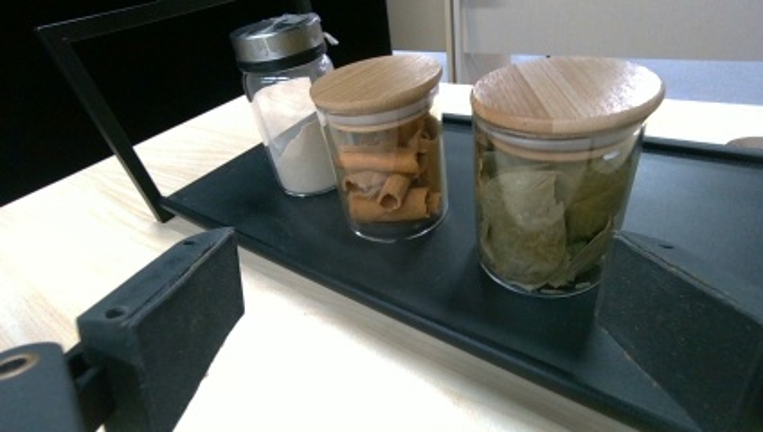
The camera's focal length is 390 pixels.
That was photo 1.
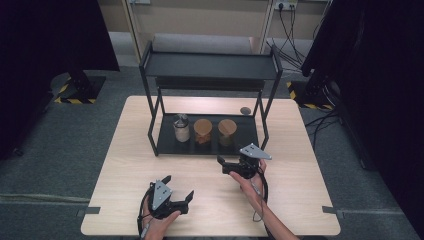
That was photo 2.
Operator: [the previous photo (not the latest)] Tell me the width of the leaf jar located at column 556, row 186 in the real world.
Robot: approximately 6.1 centimeters
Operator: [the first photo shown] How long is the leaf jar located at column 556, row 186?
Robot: approximately 10.3 centimeters
